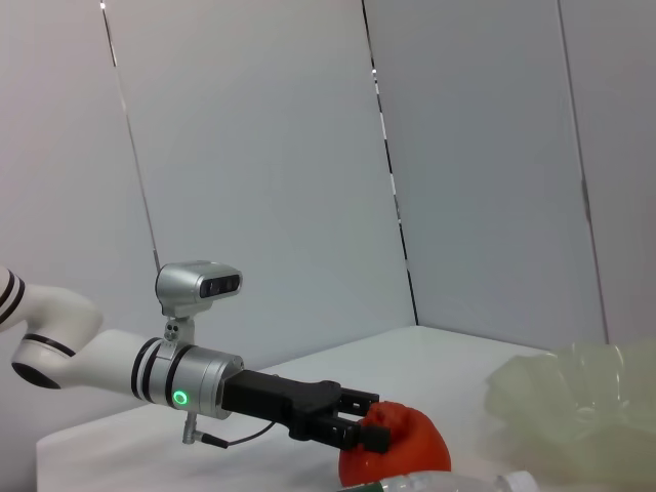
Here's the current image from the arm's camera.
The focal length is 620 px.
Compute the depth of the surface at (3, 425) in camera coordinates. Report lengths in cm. 81.1 cm, roughly.
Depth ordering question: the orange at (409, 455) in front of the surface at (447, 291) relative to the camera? Yes.
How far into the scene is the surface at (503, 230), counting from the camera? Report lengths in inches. That's 32.2 in.
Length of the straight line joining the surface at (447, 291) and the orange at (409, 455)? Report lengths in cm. About 53.2 cm, straight-line.
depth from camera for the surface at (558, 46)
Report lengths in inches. The camera is 26.5 in from the surface at (558, 46).
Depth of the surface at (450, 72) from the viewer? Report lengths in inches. The camera is 33.2 in from the surface at (450, 72).
